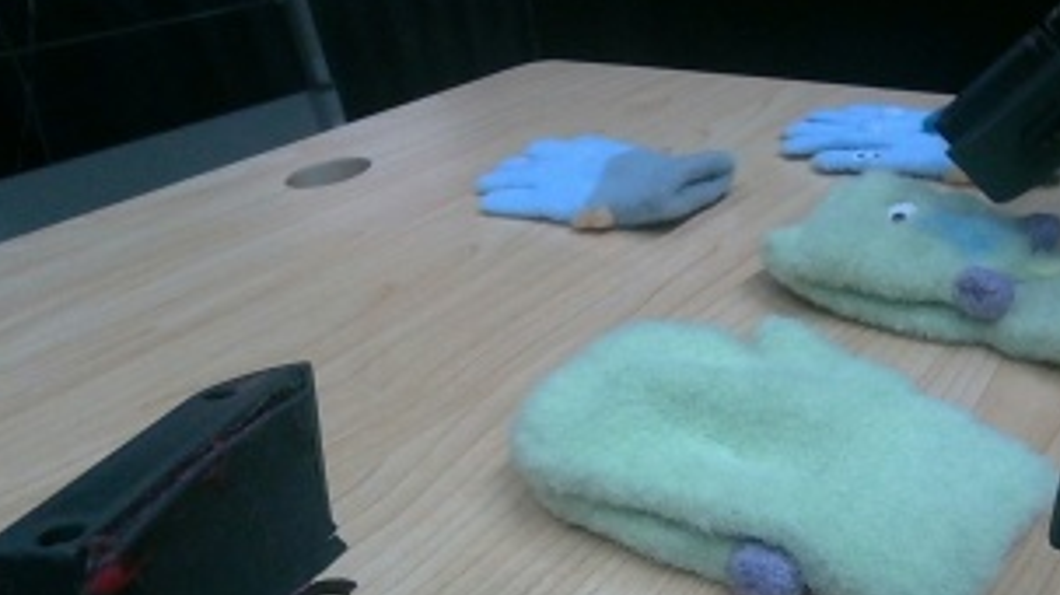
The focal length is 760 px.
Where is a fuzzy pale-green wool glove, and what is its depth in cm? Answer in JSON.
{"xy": [757, 456], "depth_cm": 17.2}
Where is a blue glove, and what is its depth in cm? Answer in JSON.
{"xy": [589, 183], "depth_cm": 34.8}
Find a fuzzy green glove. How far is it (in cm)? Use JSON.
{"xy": [946, 271], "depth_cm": 22.4}
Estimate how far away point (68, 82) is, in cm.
143.2
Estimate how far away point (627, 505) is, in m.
0.169
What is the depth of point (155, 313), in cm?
31.1
